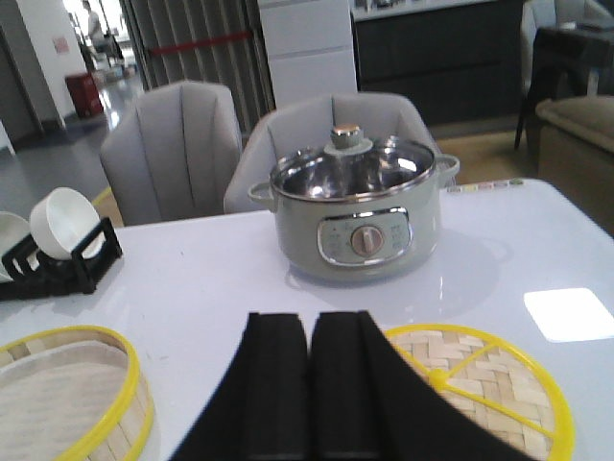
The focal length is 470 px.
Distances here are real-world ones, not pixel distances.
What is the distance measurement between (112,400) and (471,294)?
0.43 metres

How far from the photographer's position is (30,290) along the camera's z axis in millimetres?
733

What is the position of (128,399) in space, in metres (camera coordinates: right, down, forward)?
(-0.164, 0.168, 0.446)

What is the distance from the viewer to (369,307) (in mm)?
608

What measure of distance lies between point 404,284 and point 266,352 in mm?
568

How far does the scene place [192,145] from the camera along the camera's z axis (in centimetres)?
156.8

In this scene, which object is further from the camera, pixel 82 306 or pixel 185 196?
pixel 185 196

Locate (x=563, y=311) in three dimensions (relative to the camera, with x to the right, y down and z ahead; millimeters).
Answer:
(302, 107, 554)

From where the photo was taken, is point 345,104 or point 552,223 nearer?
point 552,223

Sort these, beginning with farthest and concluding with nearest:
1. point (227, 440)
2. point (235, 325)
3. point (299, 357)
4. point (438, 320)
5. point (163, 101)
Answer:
point (163, 101) → point (235, 325) → point (438, 320) → point (299, 357) → point (227, 440)

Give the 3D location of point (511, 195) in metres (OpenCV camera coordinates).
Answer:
(0.364, -0.042, 0.832)

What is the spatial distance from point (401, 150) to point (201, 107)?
998 millimetres

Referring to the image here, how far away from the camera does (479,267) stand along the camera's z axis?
2.148 feet

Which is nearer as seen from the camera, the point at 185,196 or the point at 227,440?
the point at 227,440

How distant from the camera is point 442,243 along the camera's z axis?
2.375ft

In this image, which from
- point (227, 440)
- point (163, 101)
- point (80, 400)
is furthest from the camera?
point (163, 101)

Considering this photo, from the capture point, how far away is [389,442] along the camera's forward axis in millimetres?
72

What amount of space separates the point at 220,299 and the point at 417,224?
296 mm

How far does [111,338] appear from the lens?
531 millimetres

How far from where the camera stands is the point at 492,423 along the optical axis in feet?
1.31

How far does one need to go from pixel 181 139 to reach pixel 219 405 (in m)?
1.59

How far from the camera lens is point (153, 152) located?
1.60m

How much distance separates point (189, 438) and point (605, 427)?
0.47 metres
